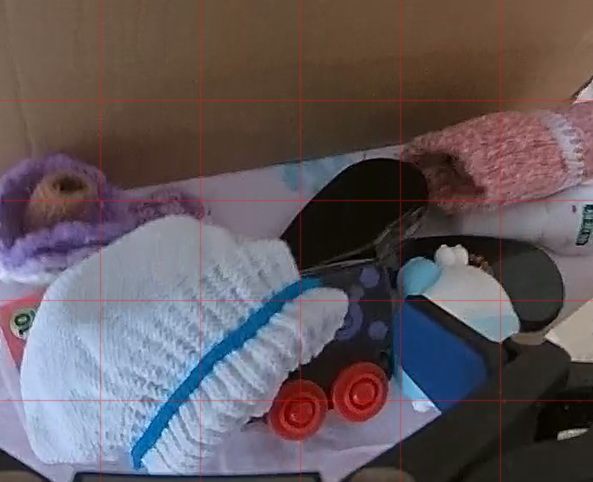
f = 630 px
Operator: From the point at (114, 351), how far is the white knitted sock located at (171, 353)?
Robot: They're about 1.5 centimeters apart.
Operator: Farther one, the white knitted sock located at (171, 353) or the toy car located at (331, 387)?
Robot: The toy car is further.
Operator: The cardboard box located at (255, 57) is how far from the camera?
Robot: I'd say 19.1 centimeters.
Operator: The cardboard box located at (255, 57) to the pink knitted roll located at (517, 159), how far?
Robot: About 10.0 centimeters.
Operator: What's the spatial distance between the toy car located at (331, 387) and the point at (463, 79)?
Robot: Looks like 13.2 centimeters.
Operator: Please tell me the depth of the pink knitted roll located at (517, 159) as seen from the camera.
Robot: Around 21.6 centimeters.
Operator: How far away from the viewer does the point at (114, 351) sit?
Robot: Somewhere near 15.1 centimeters.
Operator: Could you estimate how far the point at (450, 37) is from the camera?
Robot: Maybe 21.4 centimeters.
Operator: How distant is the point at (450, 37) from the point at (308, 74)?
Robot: ~5.5 centimeters
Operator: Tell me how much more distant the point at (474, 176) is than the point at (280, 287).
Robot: The gap is 5.6 centimeters.
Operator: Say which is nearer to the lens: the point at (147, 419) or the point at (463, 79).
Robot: The nearer one is the point at (147, 419).
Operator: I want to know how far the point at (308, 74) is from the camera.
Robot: Depth: 20.8 centimeters.
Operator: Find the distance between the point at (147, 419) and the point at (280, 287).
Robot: About 4.7 centimeters.
